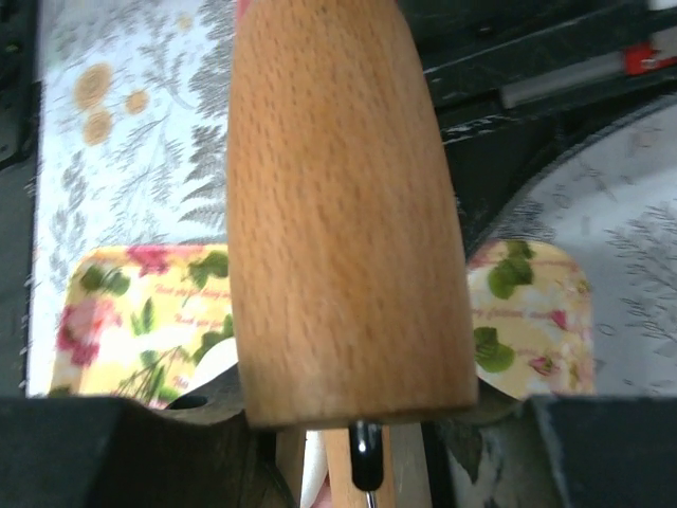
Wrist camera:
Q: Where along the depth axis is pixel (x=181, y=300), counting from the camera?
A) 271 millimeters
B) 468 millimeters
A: A) 271 millimeters
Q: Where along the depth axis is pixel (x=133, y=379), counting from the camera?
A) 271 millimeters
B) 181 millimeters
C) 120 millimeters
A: A) 271 millimeters
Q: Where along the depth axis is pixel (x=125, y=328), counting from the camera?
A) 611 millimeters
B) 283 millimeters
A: B) 283 millimeters
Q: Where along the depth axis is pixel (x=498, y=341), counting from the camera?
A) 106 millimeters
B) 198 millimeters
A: B) 198 millimeters
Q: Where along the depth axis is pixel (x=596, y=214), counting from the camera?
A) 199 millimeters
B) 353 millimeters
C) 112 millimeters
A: A) 199 millimeters
